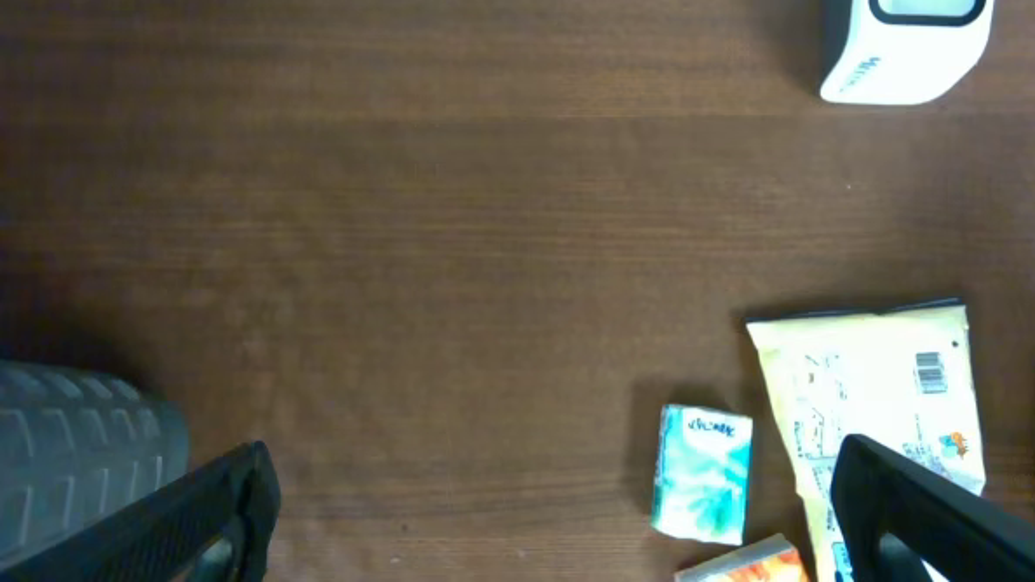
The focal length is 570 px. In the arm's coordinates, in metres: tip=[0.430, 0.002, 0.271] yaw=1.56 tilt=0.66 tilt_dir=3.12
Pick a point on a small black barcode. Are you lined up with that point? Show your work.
Small black barcode: pixel (936, 370)
Going straight down, the gripper lands at: (552, 406)
Error right in the picture ≈ 0.237 m
Error up in the picture ≈ 0.025 m
Picture right, in the arm's axes = (cos(yaw), sin(yaw)) = (cos(1.56), sin(1.56)) = (0.011, 1.000)
Picture up, in the arm's axes = (-sin(yaw), cos(yaw)) = (-1.000, 0.011)
Move = error right × picture right + error up × picture up = 0.237 × (0.011, 1.000) + 0.025 × (-1.000, 0.011) = (-0.022, 0.237) m
Target = tip + move = (0.430, 0.002) + (-0.022, 0.237) = (0.408, 0.239) m
Length of the move = √((-0.022)² + 0.237²) = 0.238 m
Lined up (within 0.02 m)? 0.238 ≥ 0.02, so no
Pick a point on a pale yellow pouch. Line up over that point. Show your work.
Pale yellow pouch: pixel (865, 389)
Going straight down, the gripper lands at: (552, 406)
Error right in the picture ≈ 0.192 m
Error up in the picture ≈ 0.013 m
Picture right, in the arm's axes = (cos(yaw), sin(yaw)) = (cos(1.56), sin(1.56)) = (0.011, 1.000)
Picture up, in the arm's axes = (-sin(yaw), cos(yaw)) = (-1.000, 0.011)
Move = error right × picture right + error up × picture up = 0.192 × (0.011, 1.000) + 0.013 × (-1.000, 0.011) = (-0.011, 0.192) m
Target = tip + move = (0.430, 0.002) + (-0.011, 0.192) = (0.419, 0.194) m
Length of the move = √((-0.011)² + 0.192²) = 0.192 m
Already lined up (within 0.02 m)? 0.192 ≥ 0.02, so no
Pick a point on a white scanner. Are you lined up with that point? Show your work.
White scanner: pixel (906, 33)
Going straight down, the gripper lands at: (552, 406)
Error right in the picture ≈ 0.221 m
Error up in the picture ≈ 0.232 m
Picture right, in the arm's axes = (cos(yaw), sin(yaw)) = (cos(1.56), sin(1.56)) = (0.011, 1.000)
Picture up, in the arm's axes = (-sin(yaw), cos(yaw)) = (-1.000, 0.011)
Move = error right × picture right + error up × picture up = 0.221 × (0.011, 1.000) + 0.232 × (-1.000, 0.011) = (-0.230, 0.224) m
Target = tip + move = (0.430, 0.002) + (-0.230, 0.224) = (0.200, 0.226) m
Length of the move = √((-0.230)² + 0.224²) = 0.321 m
Lined up (within 0.02 m)? 0.321 ≥ 0.02, so no
